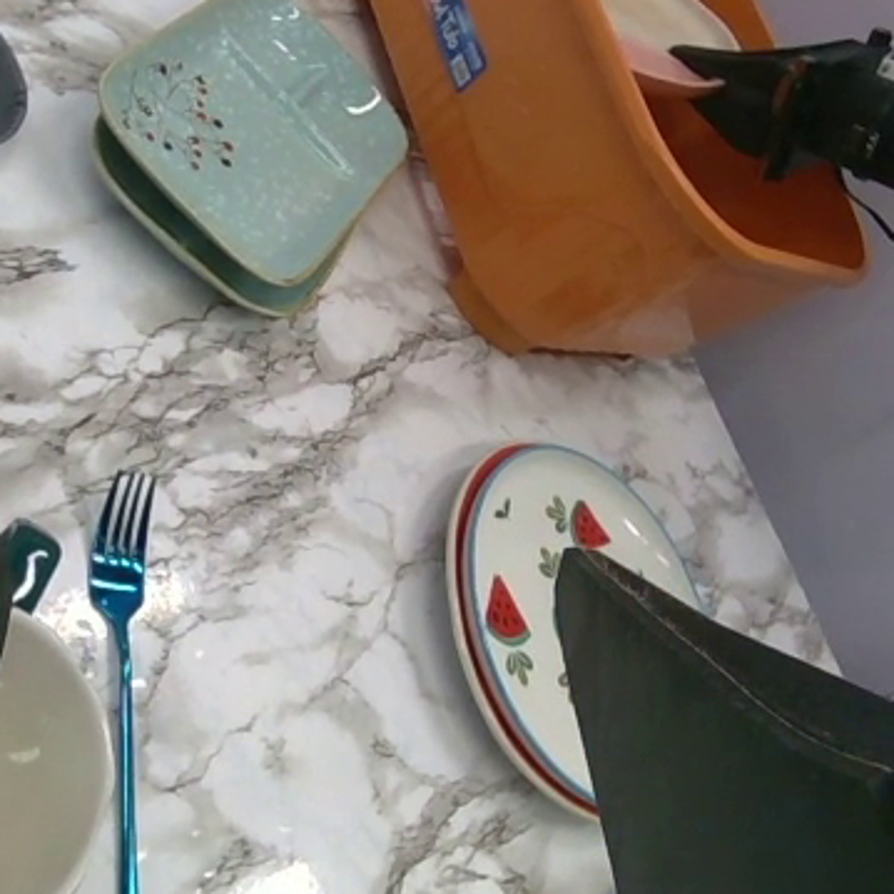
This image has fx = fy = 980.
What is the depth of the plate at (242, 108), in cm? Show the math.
True size ≈ 13.6 cm
Edge pixels: (164, 27), (353, 223)
Apparent size = √((353 - 164)² + (223 - 27)²) = 272 px
Distance = focal length · true size / apparent size = 980 · 13.6 / 272 = 49.0 cm
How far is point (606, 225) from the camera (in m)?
0.534
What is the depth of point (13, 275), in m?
0.423
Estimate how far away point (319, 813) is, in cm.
41.5
